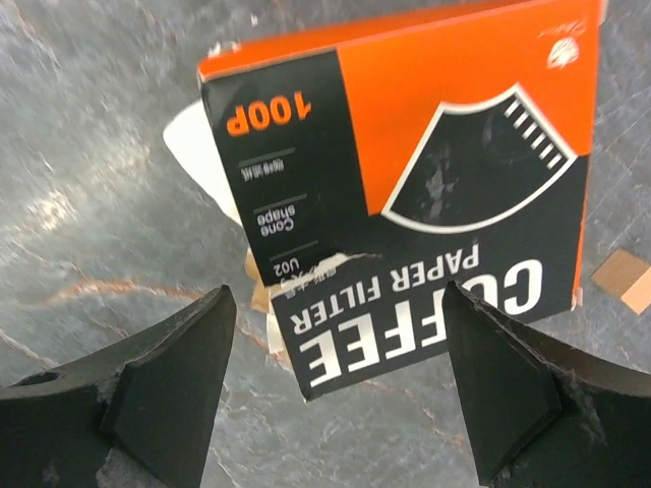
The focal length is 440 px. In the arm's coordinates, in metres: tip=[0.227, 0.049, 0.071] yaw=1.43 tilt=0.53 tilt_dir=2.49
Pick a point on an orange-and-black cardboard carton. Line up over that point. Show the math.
Orange-and-black cardboard carton: at (403, 122)
Spot straight below the gripper: (330, 280)
Offset right in the picture ≈ 0.026 m
Offset up in the picture ≈ 0.054 m
Picture right, in the arm's axes = (cos(yaw), sin(yaw)) = (cos(1.43), sin(1.43)) = (0.140, 0.990)
Picture up, in the arm's axes = (-sin(yaw), cos(yaw)) = (-0.990, 0.140)
Move = offset right × picture right + offset up × picture up = 0.026 × (0.140, 0.990) + 0.054 × (-0.990, 0.140) = (-0.050, 0.033) m
New position = tip + move = (0.227, 0.049) + (-0.050, 0.033) = (0.177, 0.082) m
Distance to move = √((-0.050)² + 0.033²) = 0.060 m
Lined up to begin with (within 0.02 m)? 0.060 ≥ 0.02, so no
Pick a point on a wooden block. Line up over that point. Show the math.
Wooden block: at (625, 277)
Spot straight below the gripper: (330, 280)
Offset right in the picture ≈ 0.189 m
Offset up in the picture ≈ -0.049 m
Picture right, in the arm's axes = (cos(yaw), sin(yaw)) = (cos(1.43), sin(1.43)) = (0.140, 0.990)
Picture up, in the arm's axes = (-sin(yaw), cos(yaw)) = (-0.990, 0.140)
Move = offset right × picture right + offset up × picture up = 0.189 × (0.140, 0.990) + (-0.049) × (-0.990, 0.140) = (0.075, 0.180) m
New position = tip + move = (0.227, 0.049) + (0.075, 0.180) = (0.302, 0.229) m
Distance to move = √(0.075² + 0.180²) = 0.195 m
Lined up to begin with (within 0.02 m)? 0.195 ≥ 0.02, so no
